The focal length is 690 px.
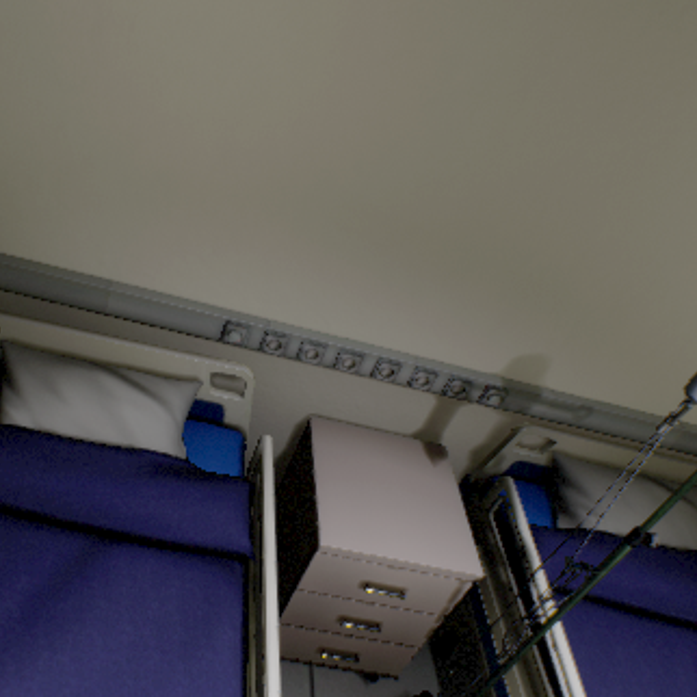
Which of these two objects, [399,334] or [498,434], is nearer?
[399,334]

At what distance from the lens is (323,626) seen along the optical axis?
86.1 inches

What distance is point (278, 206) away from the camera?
1974 millimetres

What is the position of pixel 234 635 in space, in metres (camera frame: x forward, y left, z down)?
(1.66, 0.29, 0.72)

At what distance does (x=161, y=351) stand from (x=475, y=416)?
3.70ft

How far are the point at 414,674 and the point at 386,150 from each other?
184 centimetres

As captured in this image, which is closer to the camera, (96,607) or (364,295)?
(96,607)

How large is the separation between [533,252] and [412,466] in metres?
0.78

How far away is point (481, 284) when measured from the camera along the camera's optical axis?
2201 millimetres

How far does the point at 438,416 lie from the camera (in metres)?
2.50

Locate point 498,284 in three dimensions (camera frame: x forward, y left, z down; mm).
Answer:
(2209, -438, -185)

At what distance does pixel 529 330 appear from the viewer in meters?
2.32

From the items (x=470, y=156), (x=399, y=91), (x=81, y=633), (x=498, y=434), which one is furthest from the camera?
(x=498, y=434)

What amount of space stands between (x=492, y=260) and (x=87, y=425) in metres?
1.28

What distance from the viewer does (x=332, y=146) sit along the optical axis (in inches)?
74.6

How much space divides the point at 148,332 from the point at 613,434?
5.39 ft

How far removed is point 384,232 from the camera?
2.06 meters

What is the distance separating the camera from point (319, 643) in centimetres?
225

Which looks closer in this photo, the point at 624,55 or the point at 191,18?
the point at 191,18

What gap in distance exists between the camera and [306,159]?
1906mm

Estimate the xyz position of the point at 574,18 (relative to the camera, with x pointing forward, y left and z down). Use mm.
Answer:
(1796, -518, -775)

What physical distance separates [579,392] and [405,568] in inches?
35.5

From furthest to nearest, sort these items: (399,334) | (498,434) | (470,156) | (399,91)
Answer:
(498,434)
(399,334)
(470,156)
(399,91)
